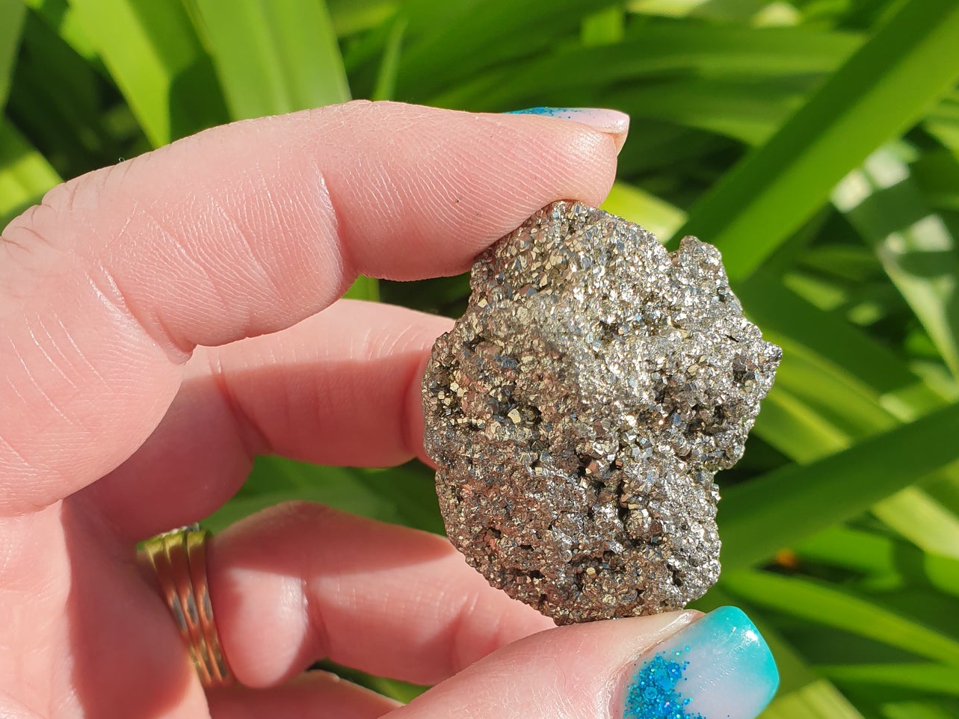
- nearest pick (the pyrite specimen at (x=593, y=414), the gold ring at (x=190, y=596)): the pyrite specimen
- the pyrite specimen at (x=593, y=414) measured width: 3.8cm
